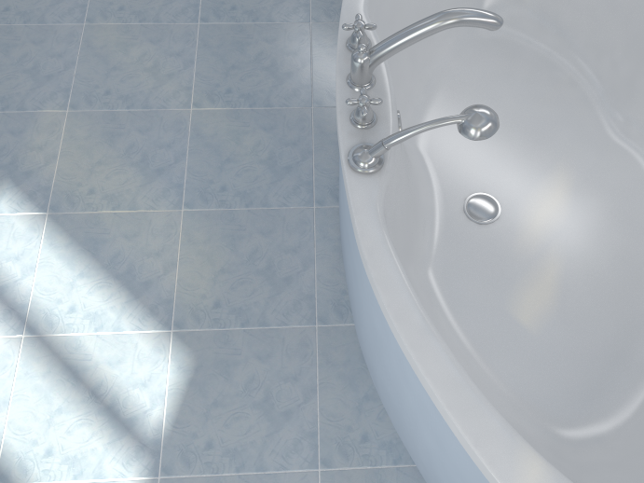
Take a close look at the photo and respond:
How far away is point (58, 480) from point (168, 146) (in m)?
0.88

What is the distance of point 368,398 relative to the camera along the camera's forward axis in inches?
73.3

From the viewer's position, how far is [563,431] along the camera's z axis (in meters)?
1.78

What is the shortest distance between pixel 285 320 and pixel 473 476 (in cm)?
66

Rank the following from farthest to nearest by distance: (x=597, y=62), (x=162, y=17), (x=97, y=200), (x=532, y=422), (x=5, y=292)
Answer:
(x=162, y=17)
(x=597, y=62)
(x=97, y=200)
(x=5, y=292)
(x=532, y=422)

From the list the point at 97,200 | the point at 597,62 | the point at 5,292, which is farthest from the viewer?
the point at 597,62

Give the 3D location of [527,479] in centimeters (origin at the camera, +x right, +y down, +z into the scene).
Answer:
(33, 38, 132)

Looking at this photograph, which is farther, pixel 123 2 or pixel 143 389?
pixel 123 2

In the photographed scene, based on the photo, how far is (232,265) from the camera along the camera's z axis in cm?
204

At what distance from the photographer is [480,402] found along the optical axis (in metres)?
1.39

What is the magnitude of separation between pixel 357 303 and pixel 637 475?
666mm

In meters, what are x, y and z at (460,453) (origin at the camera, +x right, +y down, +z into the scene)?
(0.24, 0.37, 1.45)

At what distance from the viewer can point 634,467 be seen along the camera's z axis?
163 cm

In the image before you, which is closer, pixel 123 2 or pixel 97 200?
pixel 97 200

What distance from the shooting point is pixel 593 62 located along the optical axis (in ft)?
7.53

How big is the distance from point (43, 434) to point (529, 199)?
1270 millimetres

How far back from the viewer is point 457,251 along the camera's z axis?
203 centimetres

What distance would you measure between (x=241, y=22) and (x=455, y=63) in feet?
2.14

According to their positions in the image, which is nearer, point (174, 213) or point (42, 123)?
point (174, 213)

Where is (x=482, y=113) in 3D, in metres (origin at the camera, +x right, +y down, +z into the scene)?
(0.30, -0.24, 1.52)

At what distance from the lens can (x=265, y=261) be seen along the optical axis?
6.71 ft

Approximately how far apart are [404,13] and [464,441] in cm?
122

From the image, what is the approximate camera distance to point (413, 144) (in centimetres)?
219
